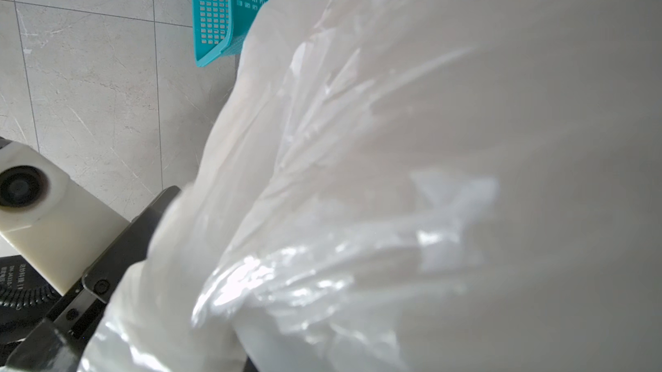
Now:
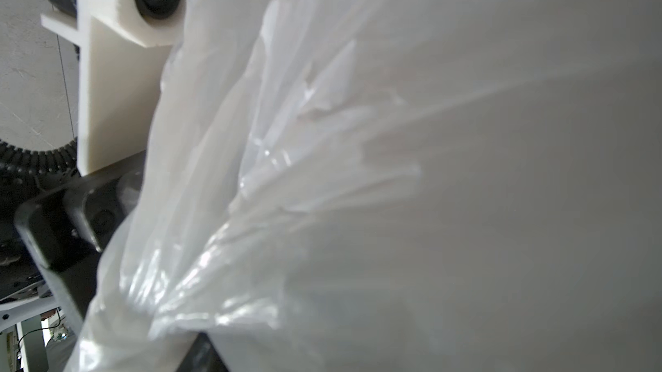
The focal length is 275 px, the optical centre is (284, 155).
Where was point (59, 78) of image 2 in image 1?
[156, 132]
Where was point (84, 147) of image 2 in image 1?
moved
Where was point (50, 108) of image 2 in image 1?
[147, 157]
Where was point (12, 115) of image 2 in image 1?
[121, 162]
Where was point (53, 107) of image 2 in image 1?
[150, 155]
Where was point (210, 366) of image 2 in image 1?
on the gripper
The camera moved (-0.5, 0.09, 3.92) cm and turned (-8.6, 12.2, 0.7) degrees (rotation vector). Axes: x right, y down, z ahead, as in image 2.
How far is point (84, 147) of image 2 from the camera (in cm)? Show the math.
Same point in image 1: it moved, so can't triangulate
Depth ≈ 9.1 cm
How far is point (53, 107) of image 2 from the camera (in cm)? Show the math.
Same point in image 1: (150, 155)
Lens distortion: small
Without the rotation = (150, 155) rotated by (8.6, -12.2, -0.7) degrees = (65, 113)
Parallax in x = 65 - 53 = 12 px
Pixels from centre = 65 - 284 = -219 px
Depth = (focal length · move right - pixels from centre · move ahead) / parallax = (275 · (-0.5) - (-219) · 3.92) / 12 = (-137.5 - (-858.48)) / 12 = 720.98 / 12 = 60.1 cm
